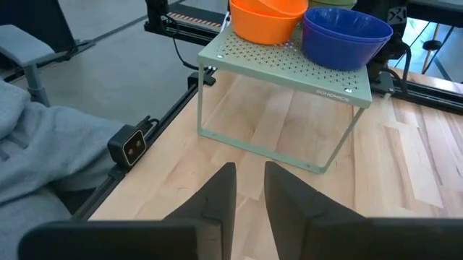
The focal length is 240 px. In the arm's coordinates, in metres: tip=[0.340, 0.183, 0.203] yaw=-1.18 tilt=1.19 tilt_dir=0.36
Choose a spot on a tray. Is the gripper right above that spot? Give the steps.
Tray: pixel (288, 55)
Where the gripper would land: below the picture
Gap right in the picture ≈ 0.082 m
Gap up in the picture ≈ 0.268 m
Picture right, in the arm's axes = (cos(yaw), sin(yaw)) = (cos(-1.18), sin(-1.18)) = (0.381, -0.925)
Picture up, in the arm's axes = (-sin(yaw), cos(yaw)) = (0.925, 0.381)
Move = gap right * picture right + gap up * picture up = 0.082 * (0.381, -0.925) + 0.268 * (0.925, 0.381) = (0.279, 0.026) m
New position = tip + move = (0.340, 0.183) + (0.279, 0.026) = (0.619, 0.209) m
Distance to move = sqrt(0.279^2 + 0.026^2) = 0.280 m
Lined up (within 0.02 m)? 0.280 >= 0.02, so no
